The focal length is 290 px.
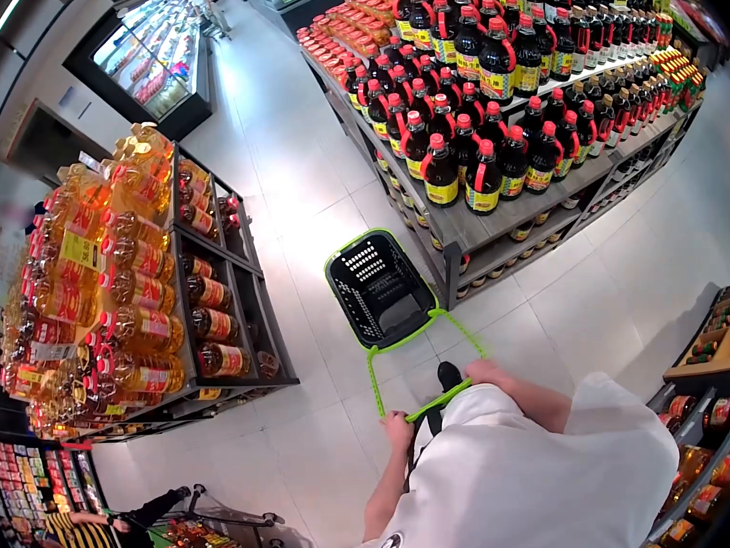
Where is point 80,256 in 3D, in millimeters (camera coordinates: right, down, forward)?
(-1136, -64, 748)

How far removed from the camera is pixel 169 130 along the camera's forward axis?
9.166 ft

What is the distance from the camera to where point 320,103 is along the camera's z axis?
100.44 inches

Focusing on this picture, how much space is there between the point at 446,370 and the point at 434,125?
117.0 cm

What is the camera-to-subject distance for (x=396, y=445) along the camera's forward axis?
63.6 cm

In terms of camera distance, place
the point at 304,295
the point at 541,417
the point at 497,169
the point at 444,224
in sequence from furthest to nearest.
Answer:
1. the point at 304,295
2. the point at 444,224
3. the point at 497,169
4. the point at 541,417

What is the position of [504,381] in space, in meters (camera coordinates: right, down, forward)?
(0.308, 0.235, 0.559)

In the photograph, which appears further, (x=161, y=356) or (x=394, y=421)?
(x=161, y=356)

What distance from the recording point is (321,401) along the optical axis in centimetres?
160.6

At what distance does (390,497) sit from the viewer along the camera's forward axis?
43.6 cm

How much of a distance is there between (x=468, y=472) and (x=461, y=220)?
0.70 metres

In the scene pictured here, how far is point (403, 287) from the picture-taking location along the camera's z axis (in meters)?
1.64

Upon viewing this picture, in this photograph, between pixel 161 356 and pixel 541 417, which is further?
pixel 161 356

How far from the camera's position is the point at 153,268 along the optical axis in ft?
3.29

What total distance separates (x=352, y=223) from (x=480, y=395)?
1.59m

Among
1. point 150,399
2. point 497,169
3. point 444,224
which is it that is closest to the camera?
point 497,169

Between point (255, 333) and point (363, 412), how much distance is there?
784 millimetres

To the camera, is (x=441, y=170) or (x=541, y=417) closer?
(x=541, y=417)

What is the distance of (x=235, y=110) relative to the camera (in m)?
3.25

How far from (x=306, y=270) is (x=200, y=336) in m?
0.88

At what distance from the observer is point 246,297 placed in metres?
1.81

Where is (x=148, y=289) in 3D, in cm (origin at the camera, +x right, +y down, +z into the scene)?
(-84.5, 6.3, 91.6)

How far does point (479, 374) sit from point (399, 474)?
0.999 feet
